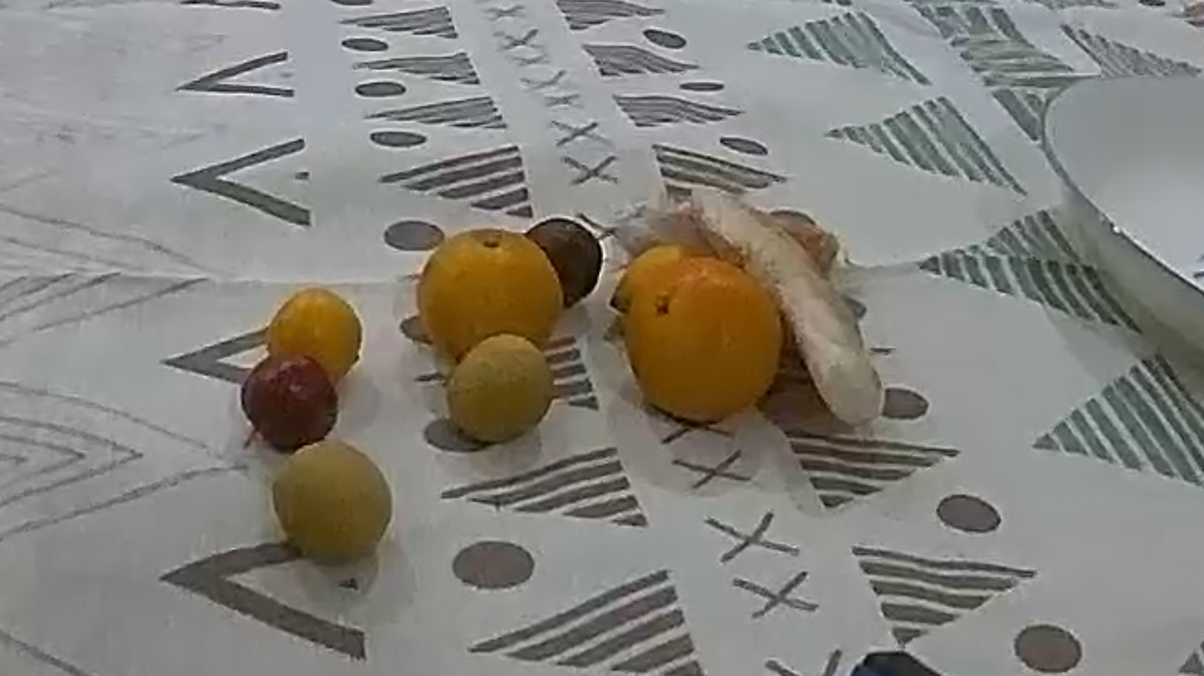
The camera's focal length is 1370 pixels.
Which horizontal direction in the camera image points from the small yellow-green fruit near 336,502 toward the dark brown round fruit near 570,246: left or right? Right
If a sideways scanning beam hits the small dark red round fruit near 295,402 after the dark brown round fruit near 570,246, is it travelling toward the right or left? Left
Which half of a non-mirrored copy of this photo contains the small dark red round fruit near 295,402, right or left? Left
